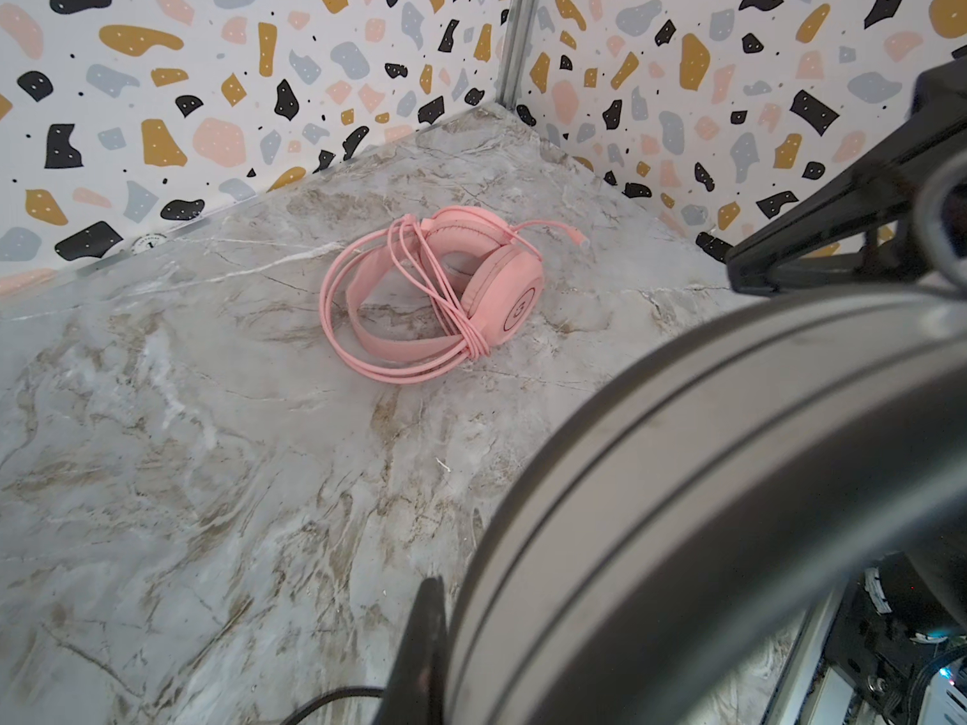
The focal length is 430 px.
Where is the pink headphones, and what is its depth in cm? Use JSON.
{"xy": [483, 303], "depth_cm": 41.2}
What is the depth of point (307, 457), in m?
0.390
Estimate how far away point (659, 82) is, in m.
0.616
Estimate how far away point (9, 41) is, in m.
0.347
